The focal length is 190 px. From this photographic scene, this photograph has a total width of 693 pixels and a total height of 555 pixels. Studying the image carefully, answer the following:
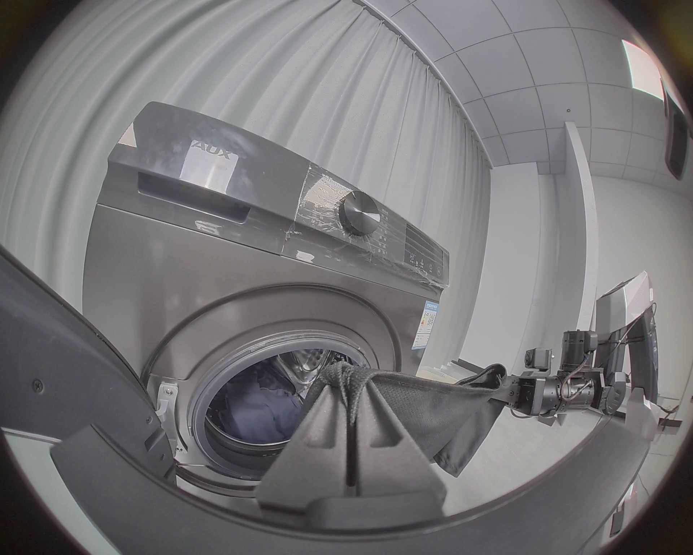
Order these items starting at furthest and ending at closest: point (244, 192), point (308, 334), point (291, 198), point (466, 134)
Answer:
1. point (466, 134)
2. point (308, 334)
3. point (291, 198)
4. point (244, 192)

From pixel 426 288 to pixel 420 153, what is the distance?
124.5cm

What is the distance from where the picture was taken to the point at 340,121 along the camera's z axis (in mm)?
781

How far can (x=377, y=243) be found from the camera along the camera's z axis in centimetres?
26.9

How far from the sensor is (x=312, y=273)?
0.226 m

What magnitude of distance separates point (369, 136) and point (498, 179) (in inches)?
98.06

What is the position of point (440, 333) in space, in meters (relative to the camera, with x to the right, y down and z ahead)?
(0.902, 0.541, 1.644)

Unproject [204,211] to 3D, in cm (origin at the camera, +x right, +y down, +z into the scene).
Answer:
(-13.8, -6.4, 15.0)

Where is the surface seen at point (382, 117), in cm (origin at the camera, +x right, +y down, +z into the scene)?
(22.2, -97.7, 92.3)

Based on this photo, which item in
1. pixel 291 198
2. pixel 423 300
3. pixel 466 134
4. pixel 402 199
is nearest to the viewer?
pixel 291 198

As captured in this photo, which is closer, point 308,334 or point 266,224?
point 266,224

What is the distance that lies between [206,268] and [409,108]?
5.356 ft

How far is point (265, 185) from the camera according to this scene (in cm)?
17.4

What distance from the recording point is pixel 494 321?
1.886 meters

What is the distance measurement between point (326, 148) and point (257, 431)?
106.0 cm

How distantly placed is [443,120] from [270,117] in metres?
1.632

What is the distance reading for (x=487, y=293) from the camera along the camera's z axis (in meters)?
2.006

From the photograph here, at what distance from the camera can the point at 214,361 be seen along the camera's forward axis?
0.594 feet

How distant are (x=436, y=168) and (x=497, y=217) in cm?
155.7

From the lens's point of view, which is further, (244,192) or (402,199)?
(402,199)

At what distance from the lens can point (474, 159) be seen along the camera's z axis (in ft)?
5.771

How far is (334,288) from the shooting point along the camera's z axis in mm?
251

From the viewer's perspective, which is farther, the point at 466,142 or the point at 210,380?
the point at 466,142
